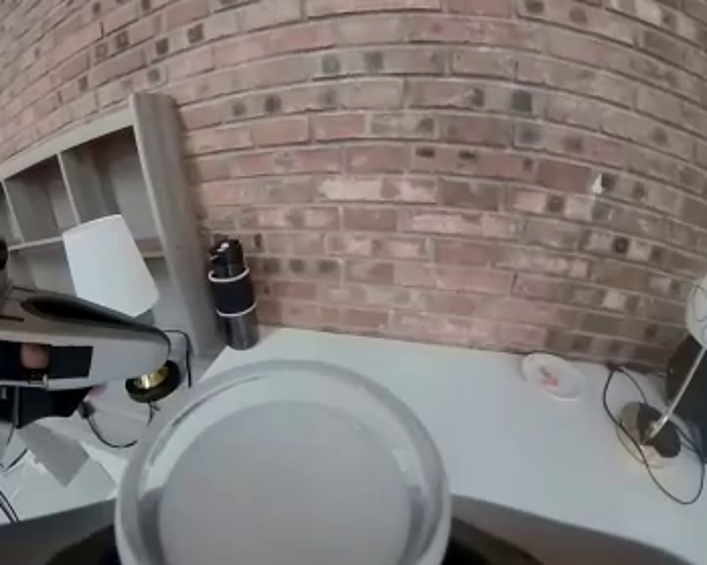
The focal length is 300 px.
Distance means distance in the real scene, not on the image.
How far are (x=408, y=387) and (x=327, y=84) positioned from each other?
598mm

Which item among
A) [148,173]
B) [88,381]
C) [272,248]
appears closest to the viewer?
[88,381]

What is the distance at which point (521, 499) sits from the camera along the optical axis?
37.4cm

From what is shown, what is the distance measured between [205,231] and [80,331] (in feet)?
2.08

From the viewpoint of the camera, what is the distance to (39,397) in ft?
0.41

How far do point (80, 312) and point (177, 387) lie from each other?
52.5 cm

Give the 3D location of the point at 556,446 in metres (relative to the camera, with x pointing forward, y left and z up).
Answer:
(0.461, -0.373, -0.270)

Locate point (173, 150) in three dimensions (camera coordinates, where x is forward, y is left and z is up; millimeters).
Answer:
(572, 367, 296)

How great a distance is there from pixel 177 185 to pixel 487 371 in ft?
2.57

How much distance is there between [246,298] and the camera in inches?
25.05

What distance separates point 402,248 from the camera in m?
0.65

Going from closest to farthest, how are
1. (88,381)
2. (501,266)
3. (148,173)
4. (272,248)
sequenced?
(88,381)
(148,173)
(501,266)
(272,248)

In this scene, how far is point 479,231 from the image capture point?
613 mm

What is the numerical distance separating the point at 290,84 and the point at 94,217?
1.823 ft

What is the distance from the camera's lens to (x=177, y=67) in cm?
53.8

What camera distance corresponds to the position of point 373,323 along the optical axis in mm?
732

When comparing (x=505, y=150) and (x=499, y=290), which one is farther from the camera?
(x=499, y=290)

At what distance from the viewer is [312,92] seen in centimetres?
54.6

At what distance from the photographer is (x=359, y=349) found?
702mm

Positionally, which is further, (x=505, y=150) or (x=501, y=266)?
(x=501, y=266)

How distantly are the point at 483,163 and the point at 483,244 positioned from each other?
15.6 cm

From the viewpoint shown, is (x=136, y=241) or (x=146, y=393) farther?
(x=136, y=241)

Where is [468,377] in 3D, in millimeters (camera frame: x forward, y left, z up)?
(623, -249, -193)
